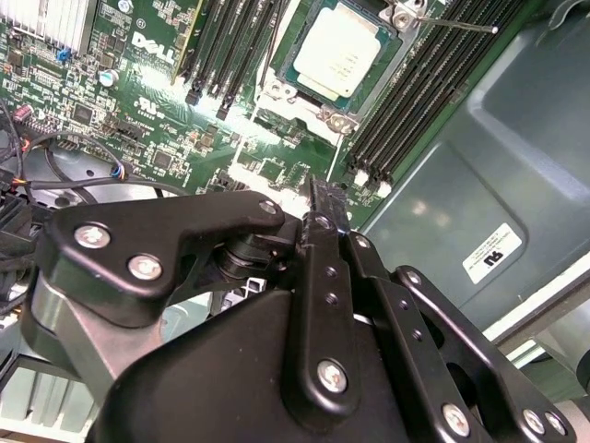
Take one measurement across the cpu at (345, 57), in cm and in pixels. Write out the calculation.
Actual size ≈ 4.3 cm
Edges: (306, 35), (368, 70)
Size in pixels = √((368 − 306)² + (70 − 35)²) = 71 px
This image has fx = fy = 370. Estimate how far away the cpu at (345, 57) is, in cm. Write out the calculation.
Depth = focal length × actual size / size in pixels = 370 × 4.3 / 71 = 22.4 cm
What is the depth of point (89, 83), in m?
0.234
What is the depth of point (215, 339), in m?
0.068
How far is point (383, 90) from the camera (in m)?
0.239
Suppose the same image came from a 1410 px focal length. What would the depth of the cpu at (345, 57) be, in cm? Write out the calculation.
Depth = focal length × actual size / size in pixels = 1410 × 4.3 / 71 = 85.4 cm
